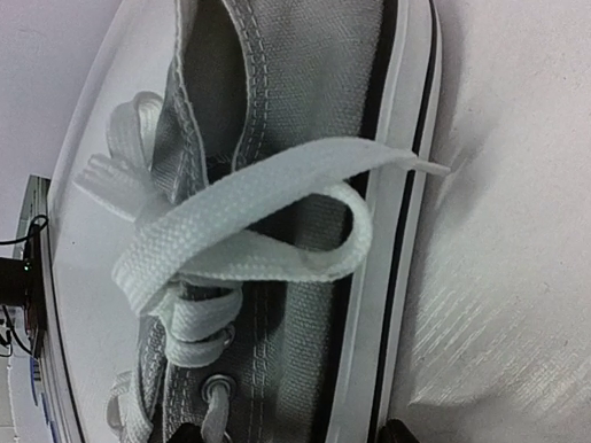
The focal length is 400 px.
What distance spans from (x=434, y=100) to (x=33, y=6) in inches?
21.46

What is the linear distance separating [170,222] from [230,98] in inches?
1.53

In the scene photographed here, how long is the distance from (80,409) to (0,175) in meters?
0.424

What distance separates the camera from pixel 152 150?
10.1 cm

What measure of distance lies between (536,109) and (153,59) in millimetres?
274

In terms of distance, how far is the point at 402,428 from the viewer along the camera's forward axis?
0.083m

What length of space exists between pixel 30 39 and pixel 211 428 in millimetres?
559

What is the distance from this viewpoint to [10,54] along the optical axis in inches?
16.19

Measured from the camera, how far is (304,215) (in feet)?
0.289

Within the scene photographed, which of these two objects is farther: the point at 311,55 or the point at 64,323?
the point at 64,323

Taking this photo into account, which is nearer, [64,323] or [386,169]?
[386,169]

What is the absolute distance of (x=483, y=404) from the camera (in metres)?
0.078

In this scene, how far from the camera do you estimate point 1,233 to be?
22.02 inches

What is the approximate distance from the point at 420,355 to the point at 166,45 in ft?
0.866

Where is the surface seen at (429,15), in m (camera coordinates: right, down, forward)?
(0.037, -0.057, 0.095)

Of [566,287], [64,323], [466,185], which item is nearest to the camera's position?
[566,287]

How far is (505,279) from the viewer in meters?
0.081

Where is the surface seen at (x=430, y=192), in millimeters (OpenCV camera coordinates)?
(35, -8, 99)

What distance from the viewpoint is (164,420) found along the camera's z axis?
0.287 feet

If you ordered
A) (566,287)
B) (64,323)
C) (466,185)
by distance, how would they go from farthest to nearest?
1. (64,323)
2. (466,185)
3. (566,287)

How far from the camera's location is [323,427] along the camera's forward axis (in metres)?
0.083

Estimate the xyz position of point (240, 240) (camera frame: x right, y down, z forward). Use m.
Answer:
(-0.011, 0.004, 0.080)

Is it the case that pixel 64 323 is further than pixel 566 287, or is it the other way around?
pixel 64 323
